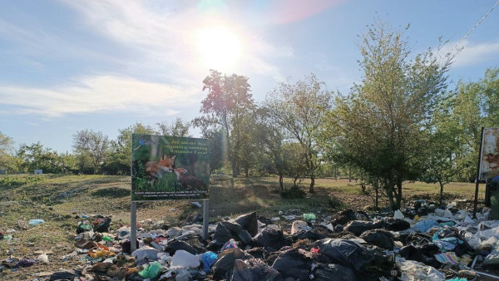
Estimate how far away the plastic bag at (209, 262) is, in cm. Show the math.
Edges: (209, 251), (209, 271)
True span ≈ 32.1 cm
Span in pixels = 271 - 251 = 20 px
Focal length ≈ 320 px
Depth = focal length · true span / span in pixels = 320 · 32.1 / 20 = 513.6 cm
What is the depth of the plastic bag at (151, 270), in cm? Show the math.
Edges: (143, 277), (161, 263)
True span ≈ 32.9 cm
Span in pixels = √((161 - 143)² + (277 - 263)²) = 23 px
Depth = focal length · true span / span in pixels = 320 · 32.9 / 23 = 457.7 cm
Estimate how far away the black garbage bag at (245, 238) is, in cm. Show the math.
Edges: (241, 231), (250, 244)
True span ≈ 29.0 cm
Span in pixels = √((250 - 241)² + (244 - 231)²) = 16 px
Depth = focal length · true span / span in pixels = 320 · 29.0 / 16 = 580.0 cm
